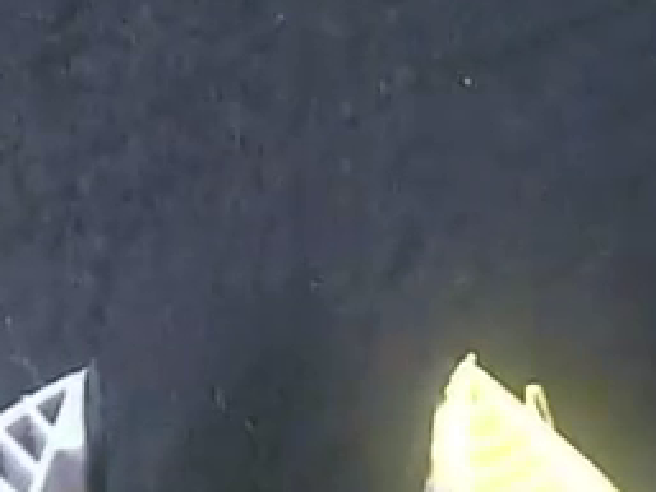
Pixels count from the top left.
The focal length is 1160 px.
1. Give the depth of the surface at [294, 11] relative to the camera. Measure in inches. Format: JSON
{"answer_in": 7.0}
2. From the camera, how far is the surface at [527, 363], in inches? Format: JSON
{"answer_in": 6.4}
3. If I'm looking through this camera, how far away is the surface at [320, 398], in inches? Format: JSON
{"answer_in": 6.3}
